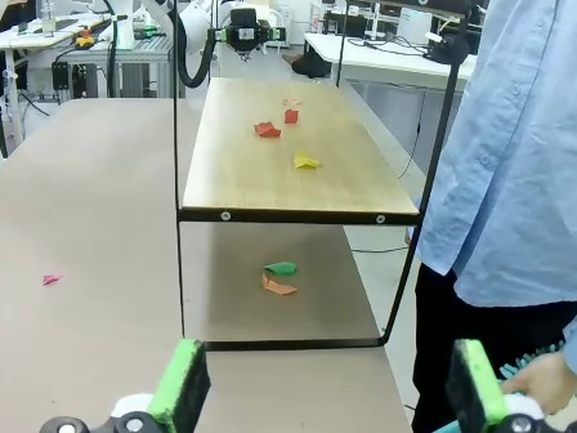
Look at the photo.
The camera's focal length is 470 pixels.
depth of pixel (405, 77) 1744 mm.
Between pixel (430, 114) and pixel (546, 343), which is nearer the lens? Pixel (546, 343).
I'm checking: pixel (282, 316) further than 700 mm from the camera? No.
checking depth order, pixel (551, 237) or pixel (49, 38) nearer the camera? Pixel (551, 237).
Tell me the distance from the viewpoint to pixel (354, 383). 421 mm.
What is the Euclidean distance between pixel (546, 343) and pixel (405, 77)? 1420 mm.
